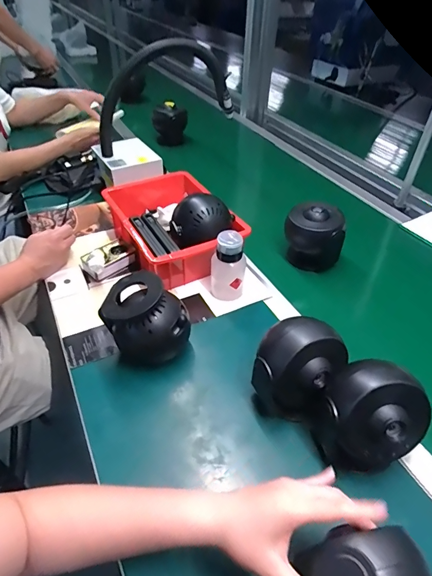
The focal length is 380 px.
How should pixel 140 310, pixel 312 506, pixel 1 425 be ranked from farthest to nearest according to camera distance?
1. pixel 1 425
2. pixel 140 310
3. pixel 312 506

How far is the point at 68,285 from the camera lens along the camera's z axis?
2.295 feet

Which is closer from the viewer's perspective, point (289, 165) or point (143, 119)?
point (289, 165)

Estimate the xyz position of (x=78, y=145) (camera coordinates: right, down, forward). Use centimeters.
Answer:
(-36.6, -38.1, 100.4)

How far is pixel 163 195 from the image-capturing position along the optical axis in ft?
2.81

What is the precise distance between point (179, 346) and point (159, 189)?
427 millimetres

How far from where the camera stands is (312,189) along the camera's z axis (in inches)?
50.87

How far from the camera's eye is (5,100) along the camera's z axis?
1030 millimetres

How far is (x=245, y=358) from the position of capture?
58.4 cm

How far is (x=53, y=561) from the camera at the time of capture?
0.34m

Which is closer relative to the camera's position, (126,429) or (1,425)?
(126,429)

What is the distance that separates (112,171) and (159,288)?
0.42m

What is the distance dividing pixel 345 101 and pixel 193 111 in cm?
74.8

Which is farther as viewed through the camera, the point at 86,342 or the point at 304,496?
the point at 86,342

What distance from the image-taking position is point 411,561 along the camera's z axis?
31.1 cm

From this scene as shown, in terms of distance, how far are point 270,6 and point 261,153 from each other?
0.42 metres

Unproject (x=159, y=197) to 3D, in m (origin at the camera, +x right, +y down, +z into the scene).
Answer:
(-0.129, -0.205, 0.854)

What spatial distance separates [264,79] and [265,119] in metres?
0.13

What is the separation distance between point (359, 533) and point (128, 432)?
303 mm

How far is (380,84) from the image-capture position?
1.69m

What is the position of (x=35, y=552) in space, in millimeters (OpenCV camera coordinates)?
(-160, 234, 333)

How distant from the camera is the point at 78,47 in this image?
157.0 cm

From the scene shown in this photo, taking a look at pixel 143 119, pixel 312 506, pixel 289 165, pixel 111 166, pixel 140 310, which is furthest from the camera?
pixel 143 119
